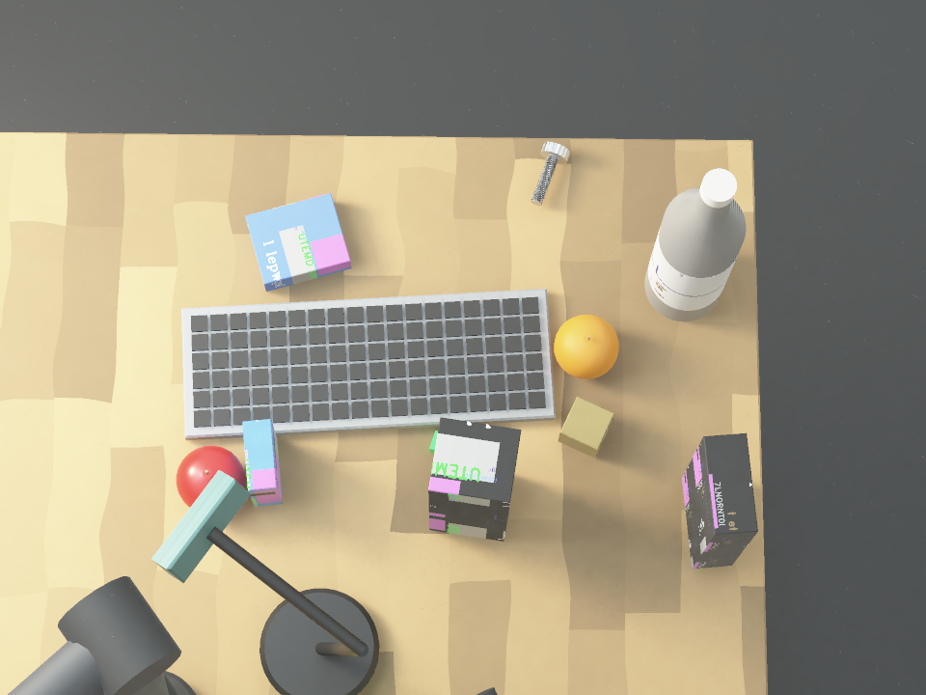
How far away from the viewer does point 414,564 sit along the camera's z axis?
2144mm

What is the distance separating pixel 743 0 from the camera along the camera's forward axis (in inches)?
121.04

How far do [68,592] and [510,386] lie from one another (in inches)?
18.33

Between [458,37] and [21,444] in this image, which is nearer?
[21,444]

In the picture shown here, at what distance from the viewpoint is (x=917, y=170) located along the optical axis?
3.014 meters

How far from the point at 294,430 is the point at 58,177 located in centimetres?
35.6

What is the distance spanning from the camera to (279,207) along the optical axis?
7.238ft

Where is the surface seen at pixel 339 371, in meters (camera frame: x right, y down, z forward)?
(-0.120, 0.023, 2.174)

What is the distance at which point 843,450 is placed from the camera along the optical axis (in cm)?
291.4

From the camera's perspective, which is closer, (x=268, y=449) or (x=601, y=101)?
(x=268, y=449)

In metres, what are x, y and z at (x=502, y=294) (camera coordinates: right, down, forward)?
(0.038, -0.051, 2.199)

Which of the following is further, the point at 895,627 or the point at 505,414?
the point at 895,627

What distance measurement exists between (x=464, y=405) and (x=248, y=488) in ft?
0.757

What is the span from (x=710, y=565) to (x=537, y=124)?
1.037 m

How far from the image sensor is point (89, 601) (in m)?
1.664

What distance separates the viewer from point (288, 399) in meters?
2.167

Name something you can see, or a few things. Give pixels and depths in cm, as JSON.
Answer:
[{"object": "box", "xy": [298, 241], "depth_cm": 219.7}]

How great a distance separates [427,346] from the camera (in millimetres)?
2182
